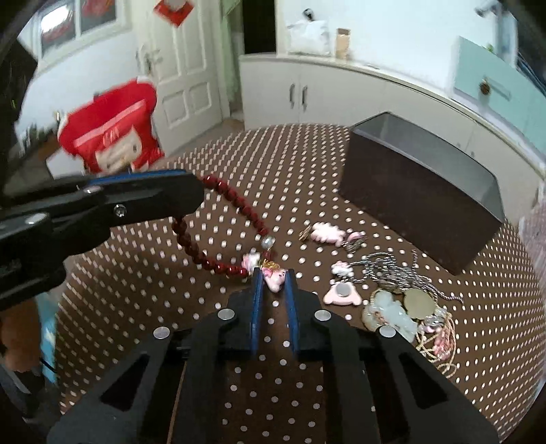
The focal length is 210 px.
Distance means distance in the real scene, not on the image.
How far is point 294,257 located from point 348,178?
0.082 m

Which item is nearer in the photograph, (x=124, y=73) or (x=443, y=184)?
(x=443, y=184)

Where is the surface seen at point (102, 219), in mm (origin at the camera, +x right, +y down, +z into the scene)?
(-56, -1, 54)

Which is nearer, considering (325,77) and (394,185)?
(394,185)

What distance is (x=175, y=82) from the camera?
4.293 feet

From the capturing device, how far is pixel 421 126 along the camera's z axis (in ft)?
1.834

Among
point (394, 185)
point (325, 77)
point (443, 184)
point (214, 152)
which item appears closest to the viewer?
point (443, 184)

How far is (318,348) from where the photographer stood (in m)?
0.062

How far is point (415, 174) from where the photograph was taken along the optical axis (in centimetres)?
11.7

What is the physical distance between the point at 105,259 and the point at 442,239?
0.278m

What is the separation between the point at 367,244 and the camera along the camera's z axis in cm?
15.2

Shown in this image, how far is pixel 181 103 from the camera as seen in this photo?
1.479 metres

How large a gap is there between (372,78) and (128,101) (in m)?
0.928

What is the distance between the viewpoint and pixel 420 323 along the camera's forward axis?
10.1 cm

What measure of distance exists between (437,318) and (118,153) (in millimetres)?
949

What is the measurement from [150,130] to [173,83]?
98.1 cm

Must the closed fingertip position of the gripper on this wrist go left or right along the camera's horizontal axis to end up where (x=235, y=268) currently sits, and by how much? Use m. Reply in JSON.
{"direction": "left", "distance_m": 0.024}

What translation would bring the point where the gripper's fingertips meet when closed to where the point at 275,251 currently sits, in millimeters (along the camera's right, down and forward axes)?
(1, -16, 21)

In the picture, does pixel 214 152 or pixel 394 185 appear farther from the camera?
pixel 214 152

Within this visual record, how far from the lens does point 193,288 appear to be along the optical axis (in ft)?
0.431

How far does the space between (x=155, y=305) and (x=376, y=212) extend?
184mm

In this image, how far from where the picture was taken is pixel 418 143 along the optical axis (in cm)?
14.1

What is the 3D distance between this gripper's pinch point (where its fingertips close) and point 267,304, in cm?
1.5

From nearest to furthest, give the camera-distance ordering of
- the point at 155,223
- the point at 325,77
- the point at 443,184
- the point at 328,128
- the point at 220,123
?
the point at 443,184, the point at 155,223, the point at 328,128, the point at 325,77, the point at 220,123

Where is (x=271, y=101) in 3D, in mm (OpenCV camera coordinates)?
(-6, -611, 941)

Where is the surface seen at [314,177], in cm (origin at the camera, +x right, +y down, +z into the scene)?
(4.2, -4.6, 20.6)

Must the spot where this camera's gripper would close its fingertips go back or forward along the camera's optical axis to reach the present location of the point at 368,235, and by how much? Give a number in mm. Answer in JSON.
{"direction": "forward", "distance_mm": 28}
